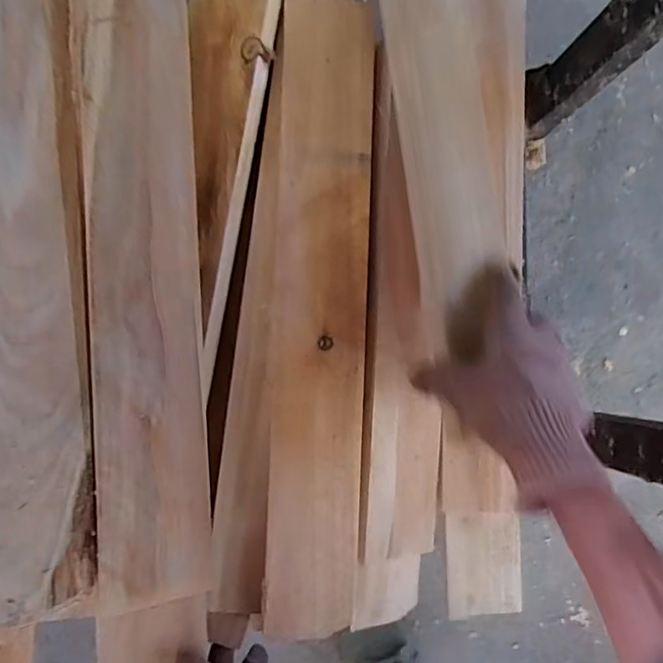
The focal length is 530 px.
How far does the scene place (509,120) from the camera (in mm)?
493

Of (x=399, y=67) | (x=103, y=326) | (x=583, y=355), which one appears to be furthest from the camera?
(x=583, y=355)

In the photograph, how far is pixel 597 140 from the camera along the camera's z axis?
76.8 cm

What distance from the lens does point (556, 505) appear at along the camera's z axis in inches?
12.20

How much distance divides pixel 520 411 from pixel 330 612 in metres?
0.226

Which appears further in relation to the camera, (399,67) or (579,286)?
(579,286)

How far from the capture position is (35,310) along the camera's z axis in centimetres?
34.6

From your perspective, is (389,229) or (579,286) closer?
(389,229)

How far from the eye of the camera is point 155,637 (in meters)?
0.368

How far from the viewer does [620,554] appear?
0.914ft

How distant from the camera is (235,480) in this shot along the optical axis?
1.398 ft

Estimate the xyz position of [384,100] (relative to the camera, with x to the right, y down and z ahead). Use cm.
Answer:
(4.3, -18.6, 44.2)

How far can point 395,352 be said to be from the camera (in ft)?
1.485

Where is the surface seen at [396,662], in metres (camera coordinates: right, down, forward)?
(0.078, 0.400, 0.626)

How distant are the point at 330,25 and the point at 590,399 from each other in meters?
0.576

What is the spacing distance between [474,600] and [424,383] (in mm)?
244

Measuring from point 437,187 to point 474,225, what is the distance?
0.134ft

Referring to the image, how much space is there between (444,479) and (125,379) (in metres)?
0.290

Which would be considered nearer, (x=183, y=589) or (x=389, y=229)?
(x=183, y=589)

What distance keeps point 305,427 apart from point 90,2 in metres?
0.334

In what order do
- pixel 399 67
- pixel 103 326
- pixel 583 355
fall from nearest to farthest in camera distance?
pixel 103 326, pixel 399 67, pixel 583 355

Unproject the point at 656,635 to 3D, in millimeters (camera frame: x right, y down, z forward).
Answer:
(162, 152, 257)

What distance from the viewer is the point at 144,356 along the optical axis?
1.200ft
